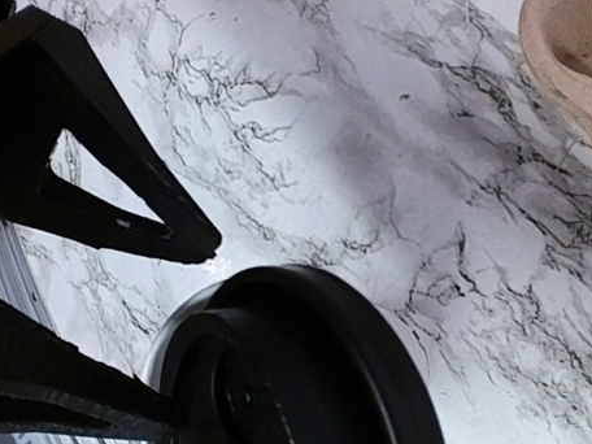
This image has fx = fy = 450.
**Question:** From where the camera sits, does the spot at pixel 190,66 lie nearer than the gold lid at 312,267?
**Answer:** Can't see any gold lid

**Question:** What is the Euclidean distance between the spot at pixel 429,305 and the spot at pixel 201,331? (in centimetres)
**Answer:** About 13.7 cm

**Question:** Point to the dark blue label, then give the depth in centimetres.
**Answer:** Can't see any dark blue label

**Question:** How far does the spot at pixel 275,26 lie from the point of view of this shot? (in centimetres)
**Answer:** About 25.4 cm

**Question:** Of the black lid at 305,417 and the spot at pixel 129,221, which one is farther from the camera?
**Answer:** The spot at pixel 129,221

